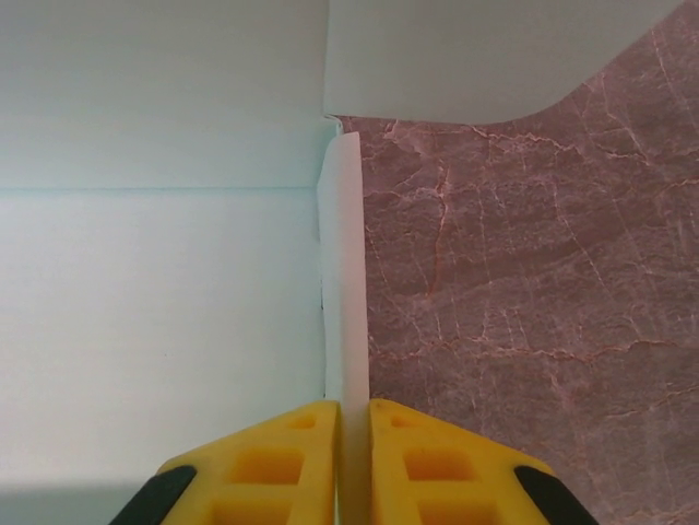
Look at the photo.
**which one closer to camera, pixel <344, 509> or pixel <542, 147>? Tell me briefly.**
Pixel <344, 509>, I think.

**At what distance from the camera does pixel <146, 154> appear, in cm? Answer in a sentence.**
Its depth is about 10.5 centimetres.

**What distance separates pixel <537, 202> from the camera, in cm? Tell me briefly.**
Looks like 14.0 centimetres.

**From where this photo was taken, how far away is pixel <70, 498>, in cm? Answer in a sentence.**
It's about 11.3 centimetres away.

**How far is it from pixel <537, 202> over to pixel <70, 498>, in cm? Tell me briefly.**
Roughly 16.1 centimetres in a straight line.

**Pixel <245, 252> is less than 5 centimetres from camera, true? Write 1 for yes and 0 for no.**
0

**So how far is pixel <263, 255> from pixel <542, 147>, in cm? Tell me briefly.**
About 9.8 centimetres.

